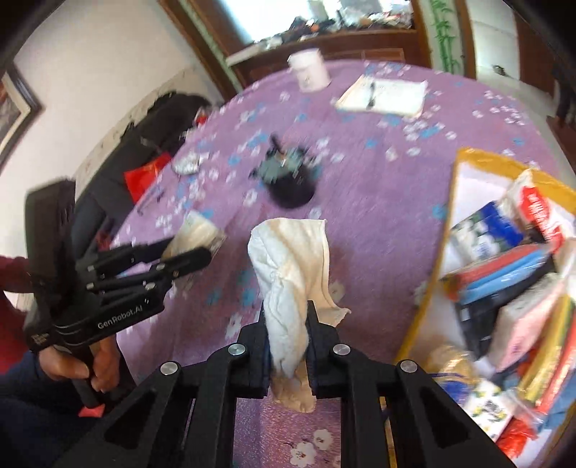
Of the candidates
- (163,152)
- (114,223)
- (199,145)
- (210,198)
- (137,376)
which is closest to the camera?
(137,376)

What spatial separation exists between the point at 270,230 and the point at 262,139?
347 mm

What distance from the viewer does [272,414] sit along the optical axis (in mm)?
155

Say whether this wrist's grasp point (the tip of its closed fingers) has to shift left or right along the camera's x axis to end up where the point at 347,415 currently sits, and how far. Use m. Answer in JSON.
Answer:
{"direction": "right", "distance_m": 0.018}

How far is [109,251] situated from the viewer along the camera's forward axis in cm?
17.4

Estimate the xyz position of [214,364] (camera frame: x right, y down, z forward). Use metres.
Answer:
(-0.025, 0.041, 0.069)

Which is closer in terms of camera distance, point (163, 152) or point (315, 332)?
point (315, 332)

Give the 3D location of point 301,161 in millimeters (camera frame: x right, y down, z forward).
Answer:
(19, -100, 237)

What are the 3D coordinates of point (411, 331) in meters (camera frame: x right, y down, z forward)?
(0.095, 0.062, 0.137)

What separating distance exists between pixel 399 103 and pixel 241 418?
0.537 m

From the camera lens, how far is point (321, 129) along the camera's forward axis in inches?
13.69

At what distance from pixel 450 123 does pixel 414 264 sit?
28.9cm

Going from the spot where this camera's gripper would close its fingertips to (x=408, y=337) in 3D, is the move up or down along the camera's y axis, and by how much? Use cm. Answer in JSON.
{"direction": "down", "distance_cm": 3.2}

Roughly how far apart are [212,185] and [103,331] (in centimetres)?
33.2

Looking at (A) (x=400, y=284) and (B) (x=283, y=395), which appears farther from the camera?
(A) (x=400, y=284)

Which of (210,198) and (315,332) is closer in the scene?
(315,332)

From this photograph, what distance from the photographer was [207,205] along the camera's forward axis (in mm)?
352

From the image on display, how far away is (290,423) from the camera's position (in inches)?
5.76

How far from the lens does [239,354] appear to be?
76 millimetres

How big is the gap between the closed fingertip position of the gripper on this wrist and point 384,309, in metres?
0.099

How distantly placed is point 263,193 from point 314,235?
0.184 m

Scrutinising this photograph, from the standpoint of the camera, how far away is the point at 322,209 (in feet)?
0.840

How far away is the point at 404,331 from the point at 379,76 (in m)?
0.587

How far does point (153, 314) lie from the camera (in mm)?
120

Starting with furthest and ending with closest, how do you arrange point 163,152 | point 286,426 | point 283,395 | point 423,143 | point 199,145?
point 163,152, point 199,145, point 423,143, point 286,426, point 283,395

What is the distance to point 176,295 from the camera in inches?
10.79

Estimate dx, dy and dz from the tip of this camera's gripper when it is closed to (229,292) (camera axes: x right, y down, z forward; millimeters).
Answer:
(-63, 13, 114)
